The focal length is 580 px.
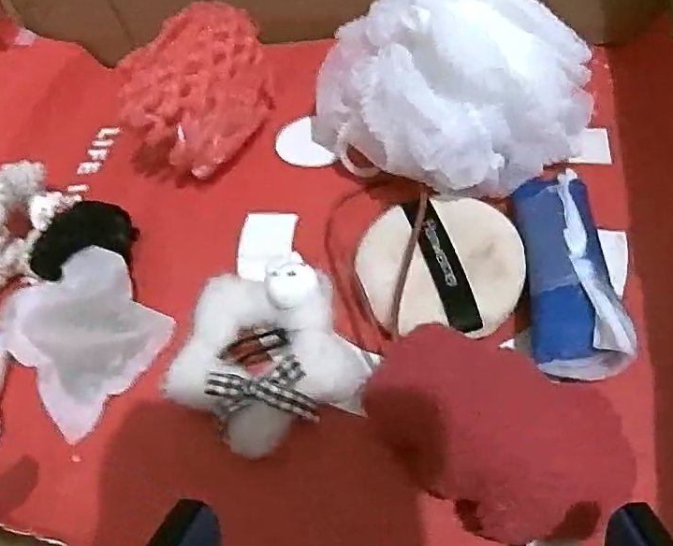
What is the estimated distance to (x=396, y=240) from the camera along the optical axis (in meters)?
0.182

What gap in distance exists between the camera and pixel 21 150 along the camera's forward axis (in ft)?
0.876

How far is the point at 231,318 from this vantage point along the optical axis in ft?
0.581

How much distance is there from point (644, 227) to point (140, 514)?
0.621ft

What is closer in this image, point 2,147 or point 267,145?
point 267,145

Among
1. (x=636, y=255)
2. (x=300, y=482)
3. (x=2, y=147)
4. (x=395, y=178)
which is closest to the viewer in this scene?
(x=300, y=482)

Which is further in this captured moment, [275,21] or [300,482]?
[275,21]

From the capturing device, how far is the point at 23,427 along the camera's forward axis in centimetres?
18.7

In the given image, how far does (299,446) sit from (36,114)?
0.236 metres

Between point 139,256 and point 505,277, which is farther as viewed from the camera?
point 139,256

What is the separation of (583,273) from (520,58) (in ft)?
0.224

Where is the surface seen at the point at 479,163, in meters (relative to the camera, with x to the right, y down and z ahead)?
(0.044, -0.035, 0.175)

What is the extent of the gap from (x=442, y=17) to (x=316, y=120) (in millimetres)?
88

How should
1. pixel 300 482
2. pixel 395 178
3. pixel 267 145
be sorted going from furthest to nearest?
pixel 267 145
pixel 395 178
pixel 300 482

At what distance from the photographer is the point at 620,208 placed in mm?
189

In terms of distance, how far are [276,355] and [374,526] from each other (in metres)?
0.057

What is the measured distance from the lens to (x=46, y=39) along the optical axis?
0.964 ft

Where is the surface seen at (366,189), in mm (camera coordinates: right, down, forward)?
(11, -31, 215)

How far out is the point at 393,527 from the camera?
0.468ft

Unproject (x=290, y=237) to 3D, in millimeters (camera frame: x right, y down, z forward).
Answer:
(-16, -13, 207)

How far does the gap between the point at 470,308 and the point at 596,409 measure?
0.165 ft

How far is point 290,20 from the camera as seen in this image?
27.2 centimetres

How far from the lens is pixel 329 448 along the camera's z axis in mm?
160
